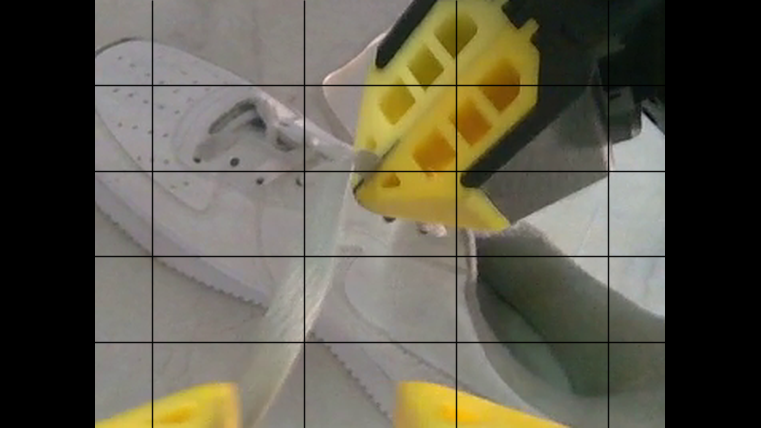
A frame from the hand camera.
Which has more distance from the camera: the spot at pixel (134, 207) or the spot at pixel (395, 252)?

Of the spot at pixel (395, 252) and the spot at pixel (134, 207), the one sitting further away is the spot at pixel (134, 207).

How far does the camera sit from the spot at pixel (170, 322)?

The camera's distance to the spot at pixel (170, 322) comes out to 10.8 in.

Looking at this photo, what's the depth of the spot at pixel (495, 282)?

The distance between the lens and the spot at pixel (495, 282) is 10.9 in.

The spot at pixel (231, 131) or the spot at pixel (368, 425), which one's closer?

Between the spot at pixel (368, 425) and the spot at pixel (231, 131), the one closer to the camera is the spot at pixel (231, 131).

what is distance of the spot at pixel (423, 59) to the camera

In this image, the depth of the spot at pixel (423, 59) is roughly 6.4 in.

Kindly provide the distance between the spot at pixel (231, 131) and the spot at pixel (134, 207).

As the crow flies, the spot at pixel (231, 131) to the spot at pixel (134, 207) is 2.2 in.

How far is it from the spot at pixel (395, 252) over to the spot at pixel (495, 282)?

The 3D distance between the spot at pixel (395, 252) and the spot at pixel (495, 282) comes to 2.8 in.

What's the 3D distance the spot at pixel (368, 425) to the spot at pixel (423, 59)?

Taking depth into account, the spot at pixel (368, 425) and the spot at pixel (423, 59) are 7.4 in apart.

